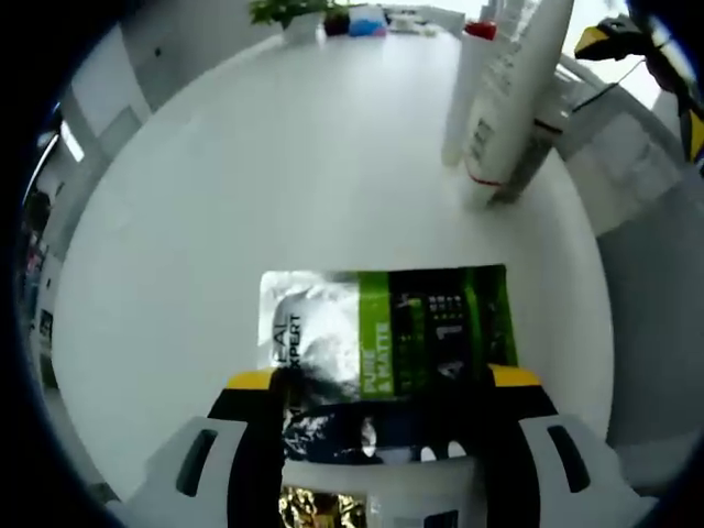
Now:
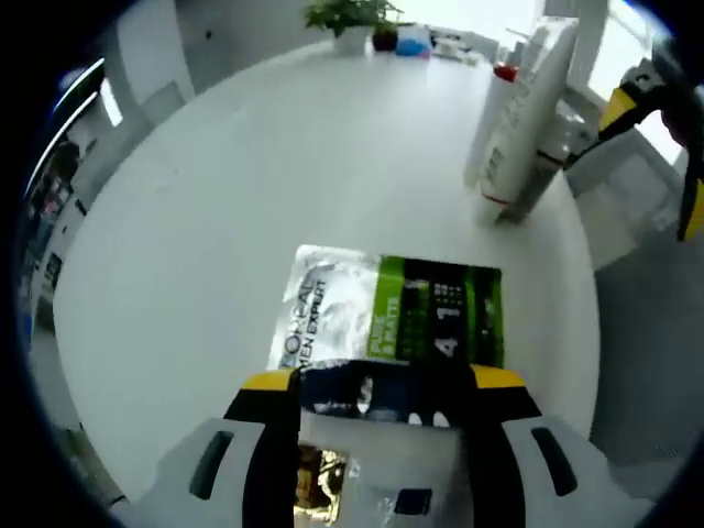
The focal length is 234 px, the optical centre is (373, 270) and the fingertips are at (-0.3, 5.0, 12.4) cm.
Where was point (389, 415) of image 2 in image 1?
[400, 454]
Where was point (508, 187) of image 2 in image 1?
[501, 165]
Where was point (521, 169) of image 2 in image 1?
[516, 143]
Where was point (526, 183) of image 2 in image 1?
[522, 157]
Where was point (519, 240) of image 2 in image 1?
[515, 221]
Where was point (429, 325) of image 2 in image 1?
[428, 349]
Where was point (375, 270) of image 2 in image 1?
[355, 289]
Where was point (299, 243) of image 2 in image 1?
[263, 271]
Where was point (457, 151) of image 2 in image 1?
[430, 127]
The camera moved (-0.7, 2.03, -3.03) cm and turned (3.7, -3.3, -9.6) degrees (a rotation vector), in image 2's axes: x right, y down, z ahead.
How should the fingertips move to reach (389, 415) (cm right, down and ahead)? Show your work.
In image 1: (400, 454)
Lens distortion: too large to triangulate
Depth by eye ≈ 12.3 cm
Right of the camera ≈ 1.0 cm
Down from the camera ≈ 8.8 cm
From the fingertips = (right, down, depth) - fingertips = (1.0, 8.8, 12.3) - (-0.3, 5.0, 12.4) = (1.3, 3.8, -0.1) cm
Would the fingertips close on that exact spot? no
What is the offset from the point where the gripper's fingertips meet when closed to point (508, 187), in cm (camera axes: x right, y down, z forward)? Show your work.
In image 1: (501, 165)
Lens distortion: large, but it has little effect on this depth
Without the rotation = (501, 165) rotated by (-3.7, 3.3, 9.6) degrees = (531, 203)
Shift in x = 531 - 508 = 23 px
Pixels from centre = 531 - 373 = 158 px
Depth = (focal length · move right - pixels from centre · move ahead) / shift = (234 · (-0.7) - 158 · (-3.03)) / 23 = (-163.8 - (-478.74)) / 23 = 314.94 / 23 = 13.7 cm
Right of the camera ≈ 9.5 cm
Down from the camera ≈ -5.8 cm
From the fingertips = (right, down, depth) - fingertips = (9.5, -5.8, 13.7) - (-0.3, 5.0, 12.4) = (9.8, -10.8, 1.3) cm
Would the fingertips close on that exact spot? no
